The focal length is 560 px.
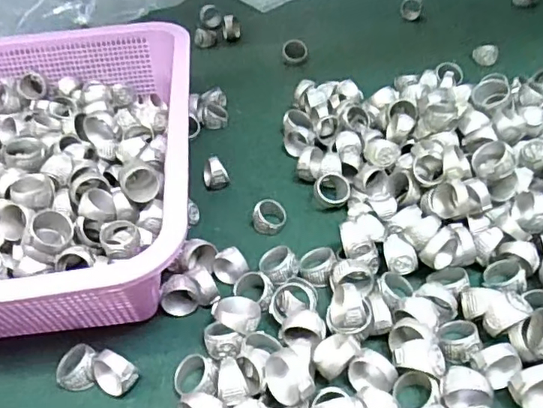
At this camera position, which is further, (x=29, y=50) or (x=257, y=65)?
(x=257, y=65)

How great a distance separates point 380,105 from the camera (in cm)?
46.0

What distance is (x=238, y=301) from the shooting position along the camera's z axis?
33.9 centimetres

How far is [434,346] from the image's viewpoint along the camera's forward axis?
300 millimetres

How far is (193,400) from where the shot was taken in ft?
0.93

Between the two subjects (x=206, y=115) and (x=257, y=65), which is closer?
(x=206, y=115)

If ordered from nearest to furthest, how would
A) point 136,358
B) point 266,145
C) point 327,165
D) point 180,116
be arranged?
1. point 136,358
2. point 180,116
3. point 327,165
4. point 266,145

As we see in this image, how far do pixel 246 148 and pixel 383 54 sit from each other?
0.21 meters

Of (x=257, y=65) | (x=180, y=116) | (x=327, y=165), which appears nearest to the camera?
(x=180, y=116)

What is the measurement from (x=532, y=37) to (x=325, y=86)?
25.4cm

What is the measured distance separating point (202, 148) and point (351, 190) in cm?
14.7

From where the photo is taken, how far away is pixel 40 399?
31.5 cm

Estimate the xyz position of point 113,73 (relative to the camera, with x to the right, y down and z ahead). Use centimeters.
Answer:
(-14.3, -11.8, 50.3)

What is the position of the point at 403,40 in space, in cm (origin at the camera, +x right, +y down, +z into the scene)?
(14.6, -18.2, 61.9)

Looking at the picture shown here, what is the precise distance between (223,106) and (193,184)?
4.14 inches

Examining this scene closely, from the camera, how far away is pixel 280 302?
34.5 centimetres

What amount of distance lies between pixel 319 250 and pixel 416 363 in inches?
4.13

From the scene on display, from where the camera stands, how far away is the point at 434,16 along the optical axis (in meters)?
0.65

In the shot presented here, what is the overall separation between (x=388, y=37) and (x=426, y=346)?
422 millimetres

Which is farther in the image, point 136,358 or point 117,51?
point 117,51

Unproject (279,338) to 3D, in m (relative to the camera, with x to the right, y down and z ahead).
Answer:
(0.005, 0.080, 0.329)

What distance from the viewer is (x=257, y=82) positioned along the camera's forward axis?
570mm

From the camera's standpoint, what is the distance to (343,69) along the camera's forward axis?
574mm
